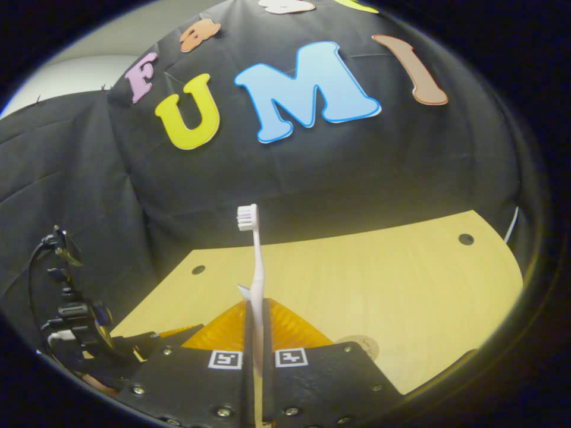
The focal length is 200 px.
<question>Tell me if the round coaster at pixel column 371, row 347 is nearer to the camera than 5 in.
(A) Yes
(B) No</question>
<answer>(B) No</answer>
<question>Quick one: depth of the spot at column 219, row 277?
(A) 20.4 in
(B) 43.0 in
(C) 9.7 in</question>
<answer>(A) 20.4 in</answer>
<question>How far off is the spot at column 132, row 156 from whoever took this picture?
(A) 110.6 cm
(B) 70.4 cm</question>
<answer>(B) 70.4 cm</answer>
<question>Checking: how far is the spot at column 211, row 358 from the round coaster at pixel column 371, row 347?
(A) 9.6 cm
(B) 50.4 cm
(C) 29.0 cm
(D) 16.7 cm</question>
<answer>(C) 29.0 cm</answer>
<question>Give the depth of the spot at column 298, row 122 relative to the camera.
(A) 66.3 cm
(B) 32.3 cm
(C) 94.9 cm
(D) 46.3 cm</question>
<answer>(D) 46.3 cm</answer>
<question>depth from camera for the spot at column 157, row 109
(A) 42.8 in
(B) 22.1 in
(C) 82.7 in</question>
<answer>(B) 22.1 in</answer>
